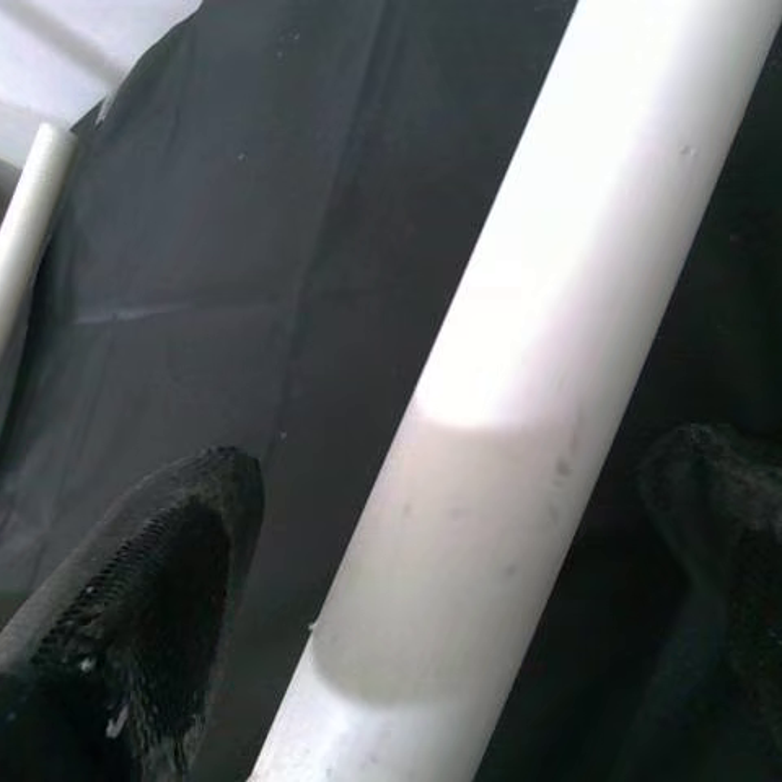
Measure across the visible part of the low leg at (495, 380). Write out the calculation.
Real span: about 2.9 cm
Edges: (430, 353), (615, 431)
Span in the image = sqrt((615 - 430)^2 + (431 - 353)^2) = 201 px
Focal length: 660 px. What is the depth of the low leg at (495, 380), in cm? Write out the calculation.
Distance from the camera = focal length * real span / span in the image = 660 * 2.9 / 201 = 9.5 cm
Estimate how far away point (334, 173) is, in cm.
20.8
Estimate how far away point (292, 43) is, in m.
0.253
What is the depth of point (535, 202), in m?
0.095
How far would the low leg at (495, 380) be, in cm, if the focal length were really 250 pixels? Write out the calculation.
Distance from the camera = focal length * real span / span in the image = 250 * 2.9 / 201 = 3.6 cm
